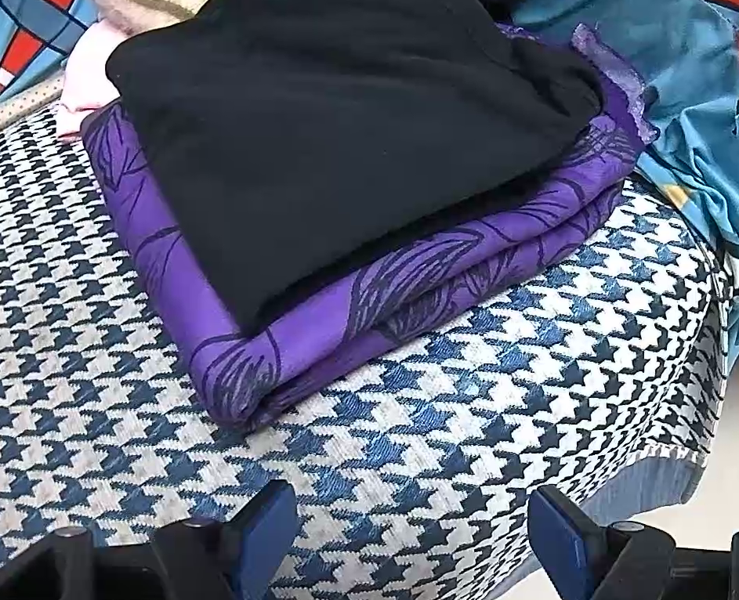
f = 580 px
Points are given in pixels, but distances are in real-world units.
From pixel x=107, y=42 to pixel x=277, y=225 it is 33.7 centimeters.
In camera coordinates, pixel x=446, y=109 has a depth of 22.8 centimeters.
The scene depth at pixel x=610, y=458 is 29.4 centimeters.
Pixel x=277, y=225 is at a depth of 20.8 centimeters.
